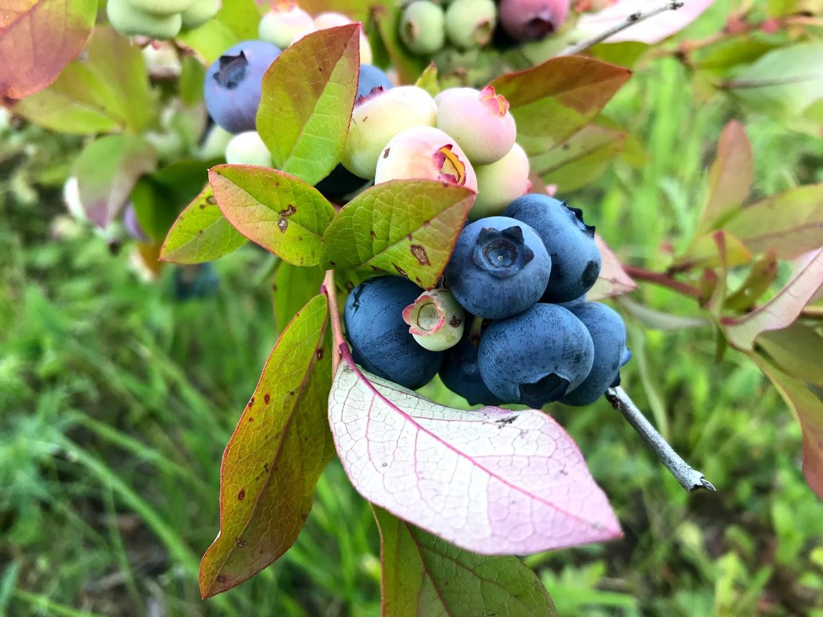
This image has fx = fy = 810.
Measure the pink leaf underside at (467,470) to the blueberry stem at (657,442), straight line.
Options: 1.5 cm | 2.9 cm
2.9 cm

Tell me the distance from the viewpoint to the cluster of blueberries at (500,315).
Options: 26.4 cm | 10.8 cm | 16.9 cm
10.8 cm

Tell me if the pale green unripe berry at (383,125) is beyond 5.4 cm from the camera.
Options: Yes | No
Yes

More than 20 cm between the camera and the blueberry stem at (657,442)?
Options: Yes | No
No

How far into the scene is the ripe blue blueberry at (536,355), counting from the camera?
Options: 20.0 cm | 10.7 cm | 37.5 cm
10.7 cm

